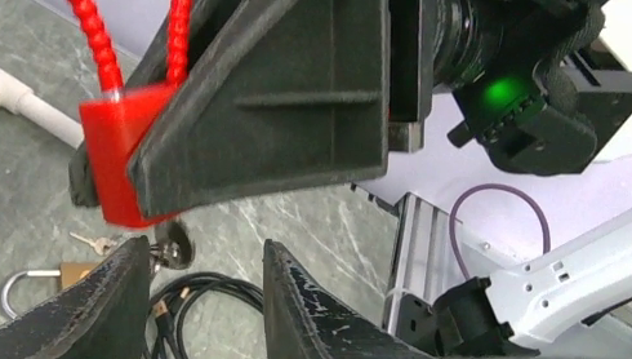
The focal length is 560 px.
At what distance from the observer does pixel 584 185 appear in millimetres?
781

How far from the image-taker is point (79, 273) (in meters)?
0.482

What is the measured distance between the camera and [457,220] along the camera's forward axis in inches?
33.96

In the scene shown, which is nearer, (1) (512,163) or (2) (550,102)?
(2) (550,102)

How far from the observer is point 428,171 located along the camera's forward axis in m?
0.823

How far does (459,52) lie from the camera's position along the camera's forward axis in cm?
22.9

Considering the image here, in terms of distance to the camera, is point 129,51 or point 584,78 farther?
point 129,51

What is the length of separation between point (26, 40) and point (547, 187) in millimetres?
708

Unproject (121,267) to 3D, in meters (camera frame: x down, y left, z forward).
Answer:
(0.018, 0.040, 0.112)

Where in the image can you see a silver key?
(97, 244)

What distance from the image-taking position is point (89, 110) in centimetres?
12.0

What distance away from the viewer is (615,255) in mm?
474

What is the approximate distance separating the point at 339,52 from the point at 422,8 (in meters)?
0.028

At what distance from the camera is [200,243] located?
0.595 meters

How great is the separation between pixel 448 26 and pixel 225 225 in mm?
457

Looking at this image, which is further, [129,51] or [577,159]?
[129,51]

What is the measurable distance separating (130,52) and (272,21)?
720 mm

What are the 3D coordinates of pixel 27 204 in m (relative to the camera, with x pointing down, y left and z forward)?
(0.025, 0.283, 0.513)
